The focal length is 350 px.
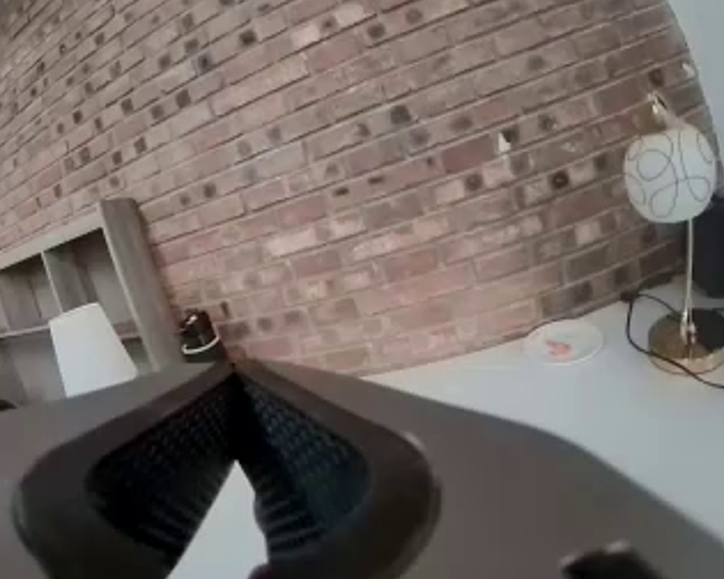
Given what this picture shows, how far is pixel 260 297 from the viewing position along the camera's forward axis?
31.33 inches

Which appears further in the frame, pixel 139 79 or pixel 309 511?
pixel 139 79

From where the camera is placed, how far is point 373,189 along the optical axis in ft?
2.312

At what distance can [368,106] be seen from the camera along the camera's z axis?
0.649m

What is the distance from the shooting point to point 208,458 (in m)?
0.098

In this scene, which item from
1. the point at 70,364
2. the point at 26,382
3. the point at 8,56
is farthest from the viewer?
the point at 26,382

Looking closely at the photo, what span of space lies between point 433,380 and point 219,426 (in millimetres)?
697

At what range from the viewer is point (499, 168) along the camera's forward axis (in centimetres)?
68.4

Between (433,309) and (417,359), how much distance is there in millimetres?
121

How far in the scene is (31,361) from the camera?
86.6 centimetres

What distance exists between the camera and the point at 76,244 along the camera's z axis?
2.480ft

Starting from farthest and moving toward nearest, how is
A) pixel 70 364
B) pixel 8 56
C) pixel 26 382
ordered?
1. pixel 26 382
2. pixel 8 56
3. pixel 70 364

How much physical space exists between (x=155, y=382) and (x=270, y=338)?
75.7 centimetres

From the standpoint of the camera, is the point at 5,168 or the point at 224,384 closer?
the point at 224,384

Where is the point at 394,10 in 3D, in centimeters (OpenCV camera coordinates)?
(10.6, -54.3, 58.1)

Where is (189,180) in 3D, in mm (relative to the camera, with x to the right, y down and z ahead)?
(-393, -246, 711)

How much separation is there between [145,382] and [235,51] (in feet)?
2.552

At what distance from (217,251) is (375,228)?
0.367 metres

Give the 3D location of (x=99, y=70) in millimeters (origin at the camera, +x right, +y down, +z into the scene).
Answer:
(-671, -570, 615)

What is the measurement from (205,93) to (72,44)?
518mm

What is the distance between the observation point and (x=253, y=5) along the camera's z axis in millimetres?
573

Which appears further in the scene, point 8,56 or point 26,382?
point 26,382

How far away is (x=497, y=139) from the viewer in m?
0.665
